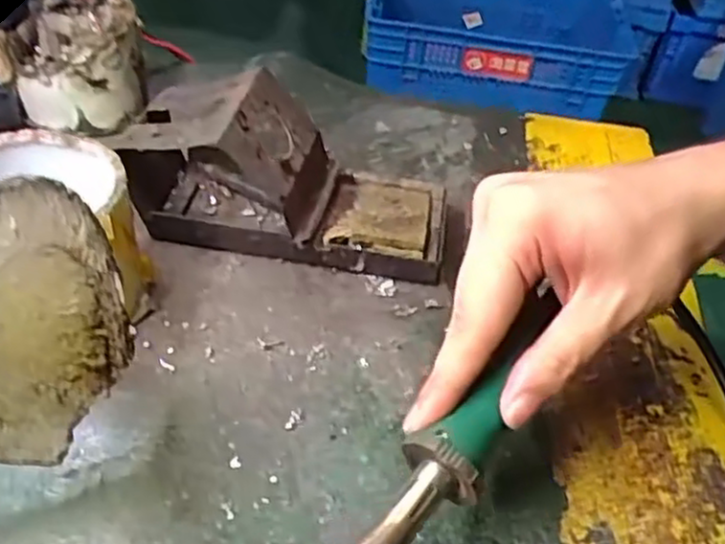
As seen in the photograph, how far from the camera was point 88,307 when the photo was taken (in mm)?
276

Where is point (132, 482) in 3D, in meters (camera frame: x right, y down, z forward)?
(-0.096, 0.088, 0.316)

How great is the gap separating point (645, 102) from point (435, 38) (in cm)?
70.9

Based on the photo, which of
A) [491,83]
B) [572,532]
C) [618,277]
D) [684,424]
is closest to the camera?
[618,277]

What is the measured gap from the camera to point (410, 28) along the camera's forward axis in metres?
1.518

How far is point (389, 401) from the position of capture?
355 millimetres

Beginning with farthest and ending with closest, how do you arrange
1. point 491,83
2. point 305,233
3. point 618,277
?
point 491,83, point 305,233, point 618,277

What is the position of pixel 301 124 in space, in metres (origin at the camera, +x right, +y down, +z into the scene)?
(-0.033, -0.080, 0.412)

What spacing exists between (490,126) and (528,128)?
0.027 metres

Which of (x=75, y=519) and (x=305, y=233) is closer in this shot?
(x=75, y=519)

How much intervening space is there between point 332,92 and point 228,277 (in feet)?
0.634

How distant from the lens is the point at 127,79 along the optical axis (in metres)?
0.478

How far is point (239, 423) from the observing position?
341mm

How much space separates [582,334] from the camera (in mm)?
279

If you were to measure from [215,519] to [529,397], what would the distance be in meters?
0.135

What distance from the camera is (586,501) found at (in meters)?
0.330

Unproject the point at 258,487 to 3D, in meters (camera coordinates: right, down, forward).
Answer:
(-0.044, 0.091, 0.319)

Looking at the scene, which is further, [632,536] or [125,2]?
[125,2]

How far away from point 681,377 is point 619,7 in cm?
153.4

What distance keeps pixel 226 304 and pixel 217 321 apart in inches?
0.49

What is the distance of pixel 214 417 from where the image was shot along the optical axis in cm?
34.2

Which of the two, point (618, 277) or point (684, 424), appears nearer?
point (618, 277)

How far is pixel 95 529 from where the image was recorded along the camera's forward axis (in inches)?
11.74
